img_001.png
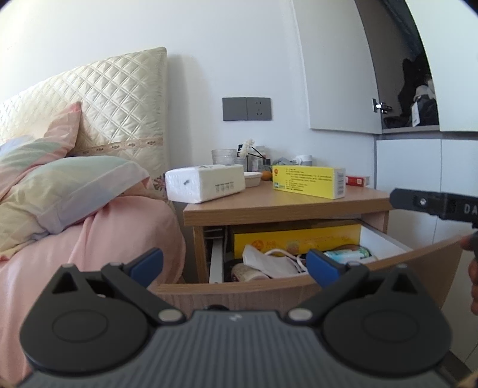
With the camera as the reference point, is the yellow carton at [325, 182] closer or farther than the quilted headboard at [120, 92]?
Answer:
closer
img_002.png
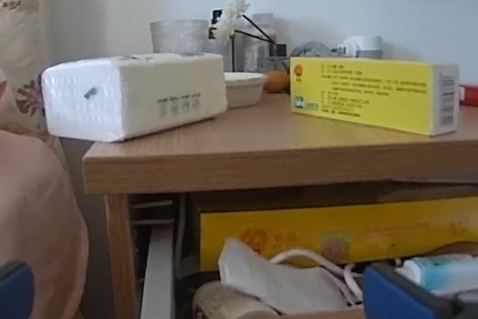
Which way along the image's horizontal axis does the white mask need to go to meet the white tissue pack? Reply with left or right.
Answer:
left
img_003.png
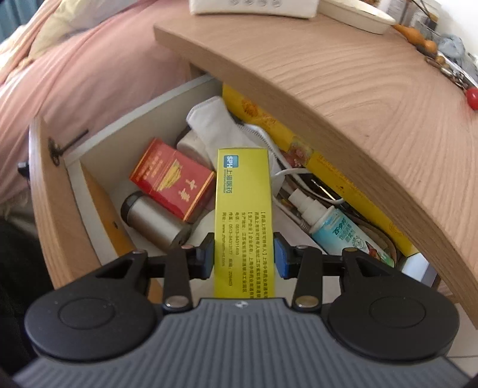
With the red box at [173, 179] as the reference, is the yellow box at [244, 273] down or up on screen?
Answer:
down
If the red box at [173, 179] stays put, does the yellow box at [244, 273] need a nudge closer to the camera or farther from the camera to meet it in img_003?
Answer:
farther
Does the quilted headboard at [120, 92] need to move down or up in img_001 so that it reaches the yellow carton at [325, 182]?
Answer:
down
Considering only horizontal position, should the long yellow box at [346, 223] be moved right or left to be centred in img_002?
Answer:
left
